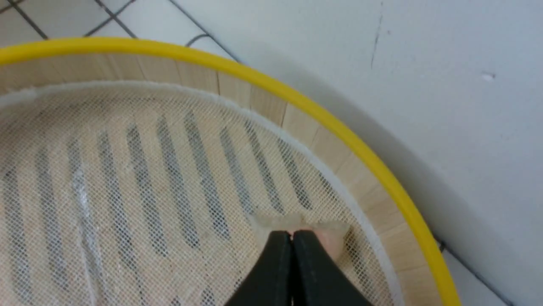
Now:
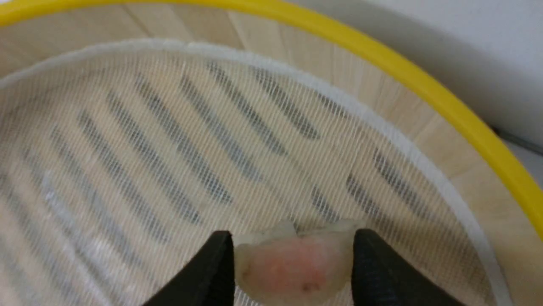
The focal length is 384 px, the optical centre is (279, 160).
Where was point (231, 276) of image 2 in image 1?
on the gripper
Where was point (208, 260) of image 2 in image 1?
on the gripper
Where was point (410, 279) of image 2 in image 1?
on the gripper
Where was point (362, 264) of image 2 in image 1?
on the gripper
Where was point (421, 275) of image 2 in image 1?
on the gripper
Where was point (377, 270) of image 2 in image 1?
on the gripper
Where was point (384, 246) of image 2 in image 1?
on the gripper
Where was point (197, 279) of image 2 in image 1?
on the gripper
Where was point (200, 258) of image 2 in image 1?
on the gripper
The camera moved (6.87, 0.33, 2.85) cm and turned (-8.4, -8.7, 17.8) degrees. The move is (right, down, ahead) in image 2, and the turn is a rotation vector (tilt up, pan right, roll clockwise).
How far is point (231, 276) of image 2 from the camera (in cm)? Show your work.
In image 1: it moves with the camera, so can't triangulate
Depth by eye ≈ 11.0 cm
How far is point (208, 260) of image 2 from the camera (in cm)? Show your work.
In image 1: it moves with the camera, so can't triangulate
Depth by eye ≈ 9.5 cm
